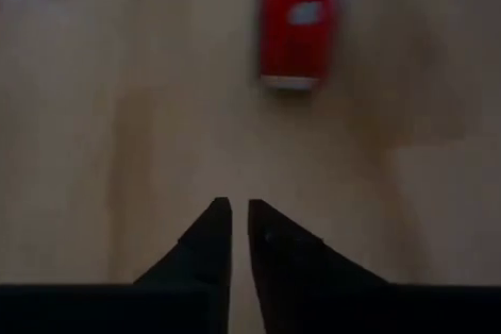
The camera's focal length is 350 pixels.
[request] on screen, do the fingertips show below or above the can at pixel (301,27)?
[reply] below
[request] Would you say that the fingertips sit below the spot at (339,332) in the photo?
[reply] no
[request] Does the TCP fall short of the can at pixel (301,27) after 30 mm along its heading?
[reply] yes
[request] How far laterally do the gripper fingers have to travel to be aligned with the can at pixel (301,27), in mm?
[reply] 30 mm to the right
